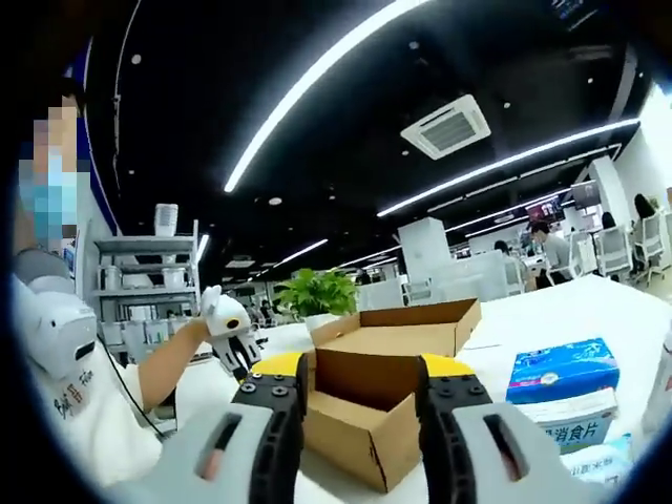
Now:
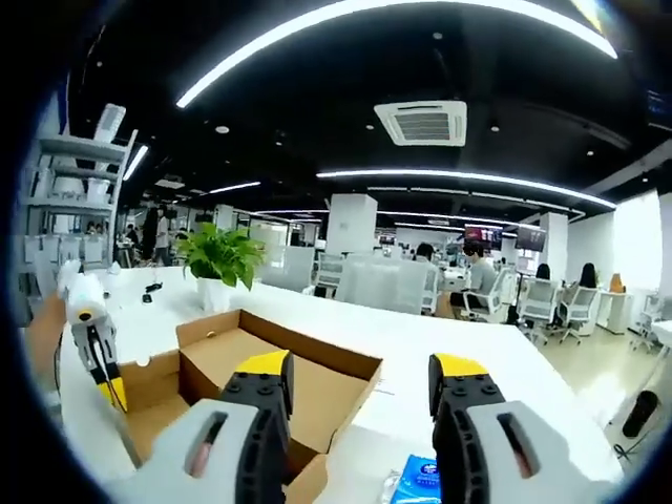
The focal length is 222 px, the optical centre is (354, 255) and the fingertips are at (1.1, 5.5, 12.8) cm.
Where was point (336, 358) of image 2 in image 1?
[441, 312]
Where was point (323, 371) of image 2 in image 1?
[435, 324]
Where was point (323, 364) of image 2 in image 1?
[435, 323]
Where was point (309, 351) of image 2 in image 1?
[422, 317]
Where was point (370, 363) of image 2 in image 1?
[465, 305]
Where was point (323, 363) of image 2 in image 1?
[434, 322]
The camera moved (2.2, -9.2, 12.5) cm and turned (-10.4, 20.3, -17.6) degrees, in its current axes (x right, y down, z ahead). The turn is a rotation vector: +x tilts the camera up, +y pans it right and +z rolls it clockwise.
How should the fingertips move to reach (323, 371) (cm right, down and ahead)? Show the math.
Same point in image 1: (435, 324)
Lens distortion: small
Without the rotation = (435, 324) rotated by (10.4, -20.3, 17.6) degrees = (336, 288)
Shift in y = 288 − 371 = -83 px
Pixels from centre = 288 − 255 = 33 px
Depth = (focal length × move down − pixels from centre × move ahead) ÷ shift = (222 × (-9.2) − 33 × 12.5) ÷ (-83) = (-2042.4 − 412.5) ÷ (-83) = -2454.9 ÷ (-83) = 29.6 cm
Right of the camera ≈ -4.5 cm
Down from the camera ≈ 17.2 cm
Offset = (right, down, depth) − fingertips = (-4.5, 17.2, 29.6) − (1.1, 5.5, 12.8) = (-5.6, 11.7, 16.8) cm
Between the fingers? no
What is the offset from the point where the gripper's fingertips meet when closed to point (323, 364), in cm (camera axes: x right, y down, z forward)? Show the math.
Same point in image 1: (435, 323)
Lens distortion: small
Without the rotation = (435, 323) rotated by (10.4, -20.3, 17.6) degrees = (336, 287)
Shift in y = 287 − 364 = -77 px
Pixels from centre = 287 − 255 = 32 px
Depth = (focal length × move down − pixels from centre × move ahead) ÷ shift = (222 × (-9.2) − 32 × 12.5) ÷ (-77) = (-2042.4 − 400) ÷ (-77) = -2442.4 ÷ (-77) = 31.7 cm
Right of the camera ≈ -4.8 cm
Down from the camera ≈ 17.2 cm
Offset = (right, down, depth) − fingertips = (-4.8, 17.2, 31.7) − (1.1, 5.5, 12.8) = (-5.9, 11.7, 18.9) cm
Between the fingers? no
